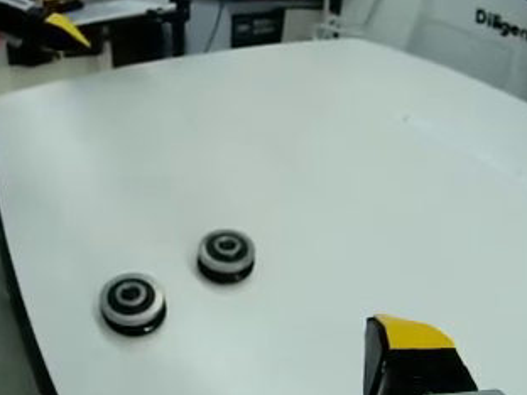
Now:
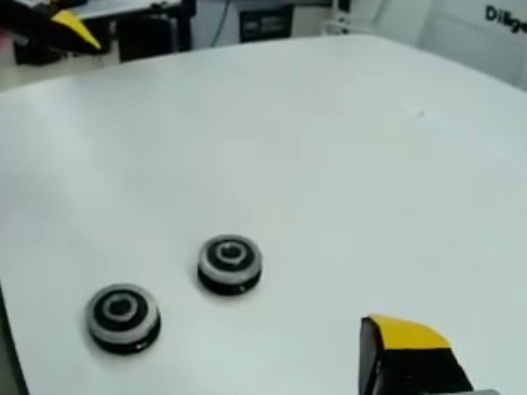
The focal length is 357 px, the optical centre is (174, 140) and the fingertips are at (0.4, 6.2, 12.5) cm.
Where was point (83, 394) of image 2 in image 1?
[100, 370]
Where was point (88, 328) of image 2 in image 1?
[102, 312]
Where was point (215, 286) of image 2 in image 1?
[213, 275]
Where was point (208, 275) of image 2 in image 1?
[207, 266]
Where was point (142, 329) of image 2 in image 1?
[150, 313]
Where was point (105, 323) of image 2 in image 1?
[117, 307]
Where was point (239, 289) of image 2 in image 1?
[234, 278]
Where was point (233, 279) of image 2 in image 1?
[229, 269]
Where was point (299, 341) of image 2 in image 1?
[291, 325]
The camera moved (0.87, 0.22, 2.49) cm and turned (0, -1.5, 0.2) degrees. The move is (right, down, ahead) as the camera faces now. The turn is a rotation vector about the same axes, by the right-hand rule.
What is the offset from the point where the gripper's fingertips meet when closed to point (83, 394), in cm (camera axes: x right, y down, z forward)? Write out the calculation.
Match in image 1: (100, 370)
Lens distortion: too large to triangulate
Depth by eye ≈ 15.1 cm
Right of the camera ≈ -4.9 cm
Down from the camera ≈ 13.5 cm
Offset = (right, down, depth) - fingertips = (-4.9, 13.5, 15.1) - (0.4, 6.2, 12.5) = (-5.3, 7.3, 2.6) cm
Would closing now pinch that exact spot? no
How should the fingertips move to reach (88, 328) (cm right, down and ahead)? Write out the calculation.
Match in image 1: (102, 312)
Lens distortion: too large to triangulate
Depth by eye ≈ 18.2 cm
Right of the camera ≈ -5.0 cm
Down from the camera ≈ 10.9 cm
Offset = (right, down, depth) - fingertips = (-5.0, 10.9, 18.2) - (0.4, 6.2, 12.5) = (-5.4, 4.7, 5.7) cm
Would closing now pinch that exact spot? no
